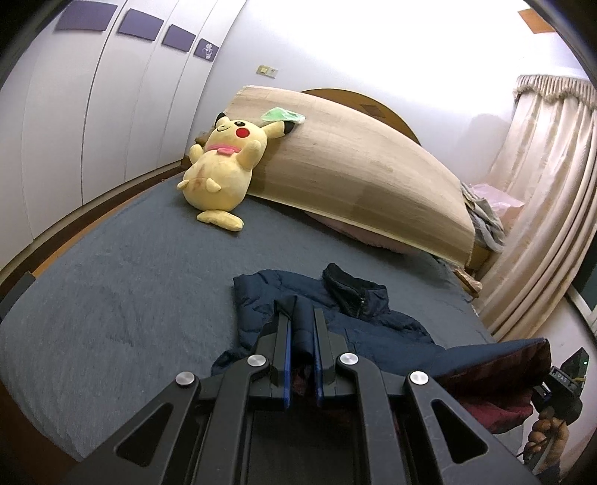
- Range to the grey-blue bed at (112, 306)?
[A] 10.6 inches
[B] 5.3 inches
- A
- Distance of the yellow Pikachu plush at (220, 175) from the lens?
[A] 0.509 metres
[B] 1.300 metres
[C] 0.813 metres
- A
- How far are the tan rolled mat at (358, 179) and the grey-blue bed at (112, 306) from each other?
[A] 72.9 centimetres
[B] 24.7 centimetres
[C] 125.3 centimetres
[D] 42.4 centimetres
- A
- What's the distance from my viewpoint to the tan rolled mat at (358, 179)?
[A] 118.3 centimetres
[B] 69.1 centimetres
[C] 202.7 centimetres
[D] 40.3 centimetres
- B
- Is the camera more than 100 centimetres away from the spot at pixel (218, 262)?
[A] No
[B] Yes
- A
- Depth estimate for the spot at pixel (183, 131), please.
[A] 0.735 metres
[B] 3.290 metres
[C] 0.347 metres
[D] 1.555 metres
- D
